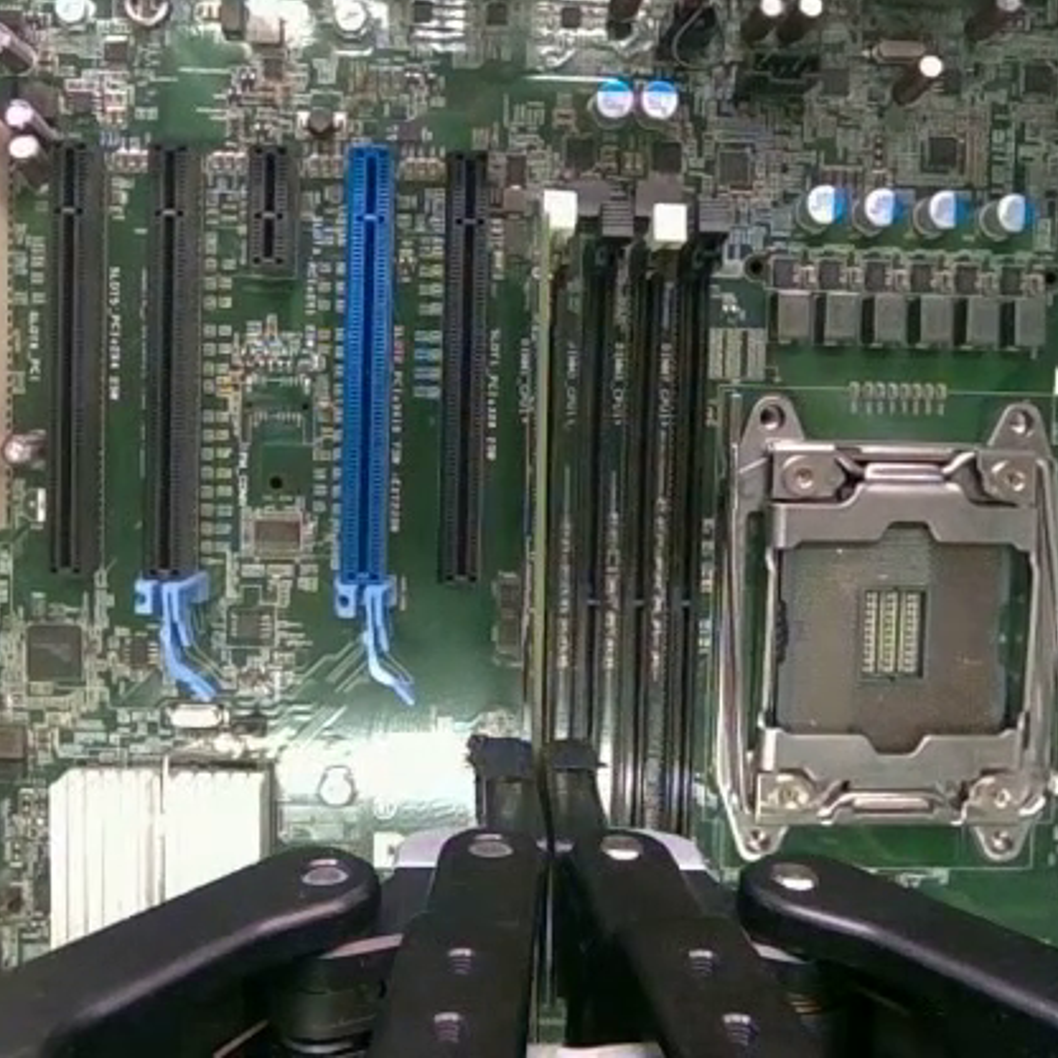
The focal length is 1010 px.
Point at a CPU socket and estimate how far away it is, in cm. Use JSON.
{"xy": [893, 588], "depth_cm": 22.0}
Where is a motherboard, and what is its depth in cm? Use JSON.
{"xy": [560, 347], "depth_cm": 21.7}
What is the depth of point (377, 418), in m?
0.212
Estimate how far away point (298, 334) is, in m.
0.216
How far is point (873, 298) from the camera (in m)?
0.216
